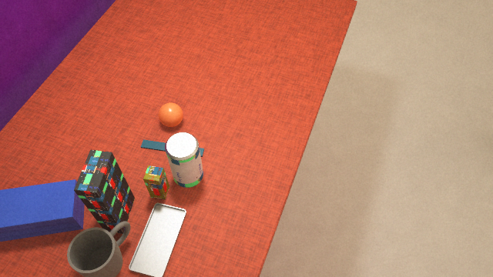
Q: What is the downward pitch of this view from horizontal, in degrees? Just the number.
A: 56
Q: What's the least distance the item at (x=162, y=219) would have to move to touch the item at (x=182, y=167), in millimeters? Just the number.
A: 50
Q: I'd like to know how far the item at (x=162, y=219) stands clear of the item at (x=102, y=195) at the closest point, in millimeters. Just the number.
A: 40
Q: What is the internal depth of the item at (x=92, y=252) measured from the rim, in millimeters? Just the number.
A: 77
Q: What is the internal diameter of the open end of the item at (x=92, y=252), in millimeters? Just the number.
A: 73
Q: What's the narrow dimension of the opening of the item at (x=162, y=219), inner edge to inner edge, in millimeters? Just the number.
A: 65
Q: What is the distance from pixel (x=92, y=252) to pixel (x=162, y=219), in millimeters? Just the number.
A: 145
